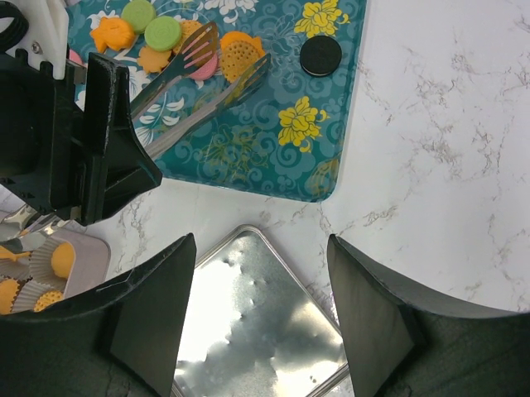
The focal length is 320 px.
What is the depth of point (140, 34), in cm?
40.1
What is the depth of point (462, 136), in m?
0.343
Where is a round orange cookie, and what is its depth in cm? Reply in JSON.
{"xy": [240, 55], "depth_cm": 35.8}
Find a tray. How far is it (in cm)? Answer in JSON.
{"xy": [238, 152], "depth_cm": 36.8}
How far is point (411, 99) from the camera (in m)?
0.355
